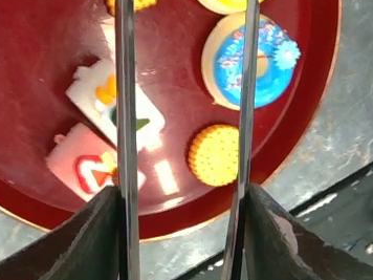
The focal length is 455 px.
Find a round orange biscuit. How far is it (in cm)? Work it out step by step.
Position in the image: (215, 154)
Endpoints: (212, 125), (212, 186)
Span in the image = 186 - 125 = 61 px
Physical span ~ 4.7 cm
Distance from the camera = focal length * physical span / span in the image = 455 * 4.7 / 61 = 35.1 cm
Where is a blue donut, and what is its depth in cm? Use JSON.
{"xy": [275, 78], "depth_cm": 32.4}
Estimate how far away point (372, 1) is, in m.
0.388
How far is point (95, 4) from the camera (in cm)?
29.3
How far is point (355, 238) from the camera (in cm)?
44.4
